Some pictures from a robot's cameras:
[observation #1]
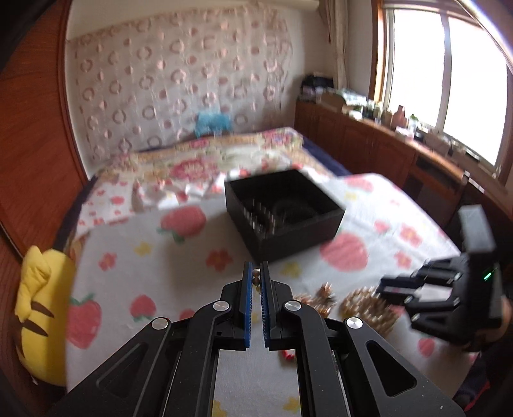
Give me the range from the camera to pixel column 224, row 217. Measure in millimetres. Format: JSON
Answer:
{"result_mm": 309}
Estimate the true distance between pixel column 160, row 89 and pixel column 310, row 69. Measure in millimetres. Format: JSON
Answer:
{"result_mm": 1644}
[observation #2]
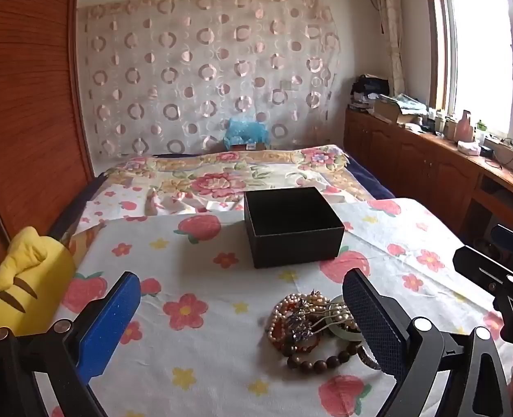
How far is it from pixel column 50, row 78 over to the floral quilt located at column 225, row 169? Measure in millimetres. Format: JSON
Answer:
{"result_mm": 1035}
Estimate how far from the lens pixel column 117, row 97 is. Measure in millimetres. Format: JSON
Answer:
{"result_mm": 1756}
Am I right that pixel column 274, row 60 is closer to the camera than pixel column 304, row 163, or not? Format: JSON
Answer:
{"result": false}
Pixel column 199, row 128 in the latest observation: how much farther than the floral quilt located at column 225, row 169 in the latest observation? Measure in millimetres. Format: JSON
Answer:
{"result_mm": 684}
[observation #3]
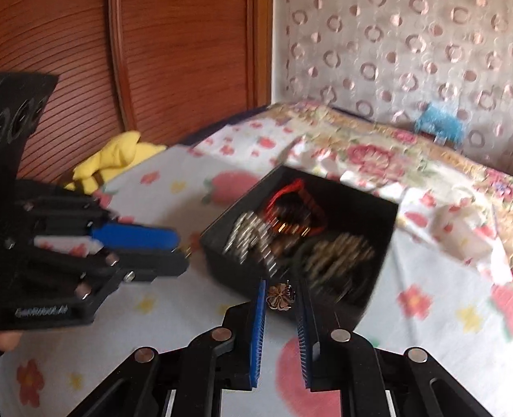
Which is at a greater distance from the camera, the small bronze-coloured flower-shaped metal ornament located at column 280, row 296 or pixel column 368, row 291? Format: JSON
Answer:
{"result": "pixel column 368, row 291"}
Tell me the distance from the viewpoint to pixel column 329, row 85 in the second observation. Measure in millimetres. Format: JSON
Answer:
{"result_mm": 2012}
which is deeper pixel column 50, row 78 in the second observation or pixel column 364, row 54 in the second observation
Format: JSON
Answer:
{"result": "pixel column 364, row 54 in the second observation"}
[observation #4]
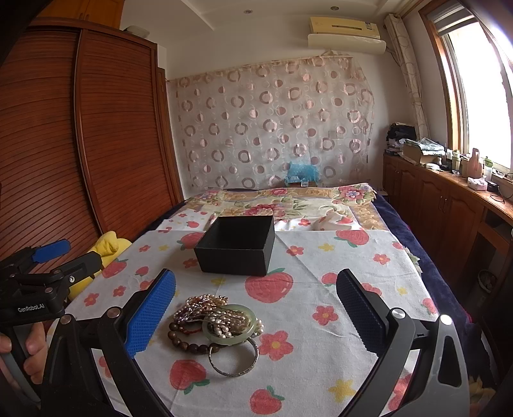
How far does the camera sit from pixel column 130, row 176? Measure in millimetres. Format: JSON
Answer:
{"result_mm": 1001}
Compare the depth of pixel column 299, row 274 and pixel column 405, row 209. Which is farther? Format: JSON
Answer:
{"result": "pixel column 405, row 209"}
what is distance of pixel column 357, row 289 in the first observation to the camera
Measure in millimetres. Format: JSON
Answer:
{"result_mm": 213}
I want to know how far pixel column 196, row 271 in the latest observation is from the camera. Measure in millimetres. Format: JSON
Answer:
{"result_mm": 362}
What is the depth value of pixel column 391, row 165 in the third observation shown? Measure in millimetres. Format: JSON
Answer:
{"result_mm": 891}
